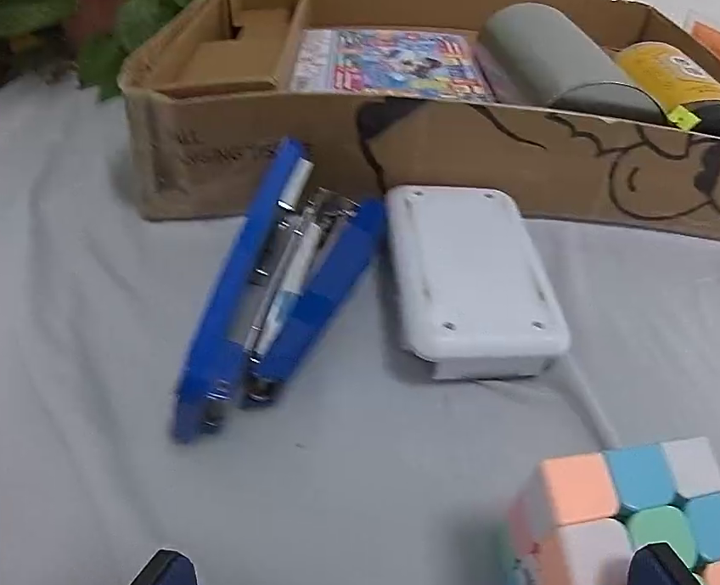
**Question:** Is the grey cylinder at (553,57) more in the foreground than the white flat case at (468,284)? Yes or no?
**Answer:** No

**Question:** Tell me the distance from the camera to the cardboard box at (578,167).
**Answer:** 0.250 metres

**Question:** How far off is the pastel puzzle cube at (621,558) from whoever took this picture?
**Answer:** 0.104 metres

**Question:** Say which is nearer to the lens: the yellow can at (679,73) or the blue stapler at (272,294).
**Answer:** The blue stapler

